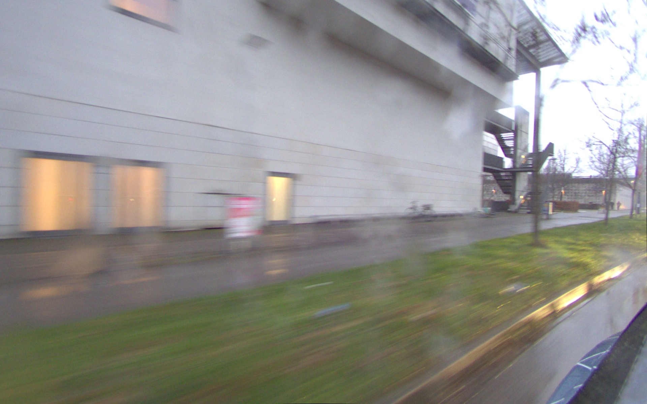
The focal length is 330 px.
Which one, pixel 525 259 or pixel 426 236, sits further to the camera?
pixel 426 236

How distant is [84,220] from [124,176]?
1.58 m

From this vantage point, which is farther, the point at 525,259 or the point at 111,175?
the point at 111,175

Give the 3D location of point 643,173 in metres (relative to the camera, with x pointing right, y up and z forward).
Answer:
(28.98, 2.15, 29.90)

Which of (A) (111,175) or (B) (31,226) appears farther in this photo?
(A) (111,175)

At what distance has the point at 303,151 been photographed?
1463 centimetres

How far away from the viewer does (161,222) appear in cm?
1078

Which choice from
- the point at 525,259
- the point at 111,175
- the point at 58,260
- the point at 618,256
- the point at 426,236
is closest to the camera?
the point at 58,260

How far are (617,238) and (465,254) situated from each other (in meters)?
7.64

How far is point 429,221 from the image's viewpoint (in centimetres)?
1803

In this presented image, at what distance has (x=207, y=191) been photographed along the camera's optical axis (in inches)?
464

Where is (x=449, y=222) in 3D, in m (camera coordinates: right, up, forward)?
(6.86, -1.24, 17.58)

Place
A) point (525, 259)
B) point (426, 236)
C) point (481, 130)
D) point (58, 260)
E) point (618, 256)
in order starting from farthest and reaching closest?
point (481, 130)
point (426, 236)
point (618, 256)
point (525, 259)
point (58, 260)

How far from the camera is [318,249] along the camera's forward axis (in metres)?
8.27

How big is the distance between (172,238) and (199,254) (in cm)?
255

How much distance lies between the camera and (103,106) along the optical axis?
31.5 ft

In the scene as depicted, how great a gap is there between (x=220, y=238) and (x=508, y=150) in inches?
1481

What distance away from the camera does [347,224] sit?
47.7ft

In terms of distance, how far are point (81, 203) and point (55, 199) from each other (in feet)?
1.87

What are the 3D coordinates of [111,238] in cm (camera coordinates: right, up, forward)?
(-559, -105, 901)

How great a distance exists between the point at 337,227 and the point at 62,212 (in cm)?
893

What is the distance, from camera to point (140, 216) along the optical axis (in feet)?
34.0

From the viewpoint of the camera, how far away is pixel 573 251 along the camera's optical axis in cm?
818
